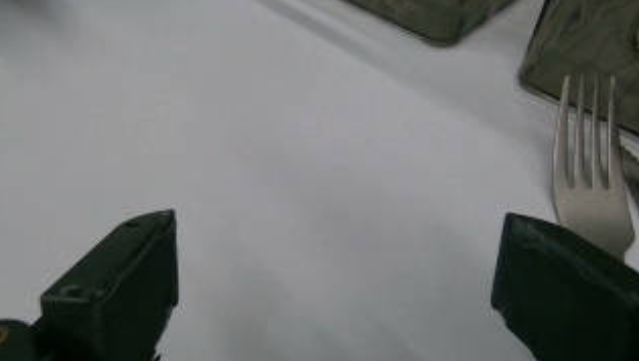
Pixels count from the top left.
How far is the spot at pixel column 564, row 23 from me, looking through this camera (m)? 0.174
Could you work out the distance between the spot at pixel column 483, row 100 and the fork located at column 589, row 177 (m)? 0.052
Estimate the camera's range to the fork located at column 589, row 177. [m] 0.166
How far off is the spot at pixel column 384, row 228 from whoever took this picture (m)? 0.155
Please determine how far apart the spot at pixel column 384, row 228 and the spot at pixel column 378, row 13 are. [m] 0.132
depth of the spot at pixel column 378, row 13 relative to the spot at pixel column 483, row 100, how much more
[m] 0.041
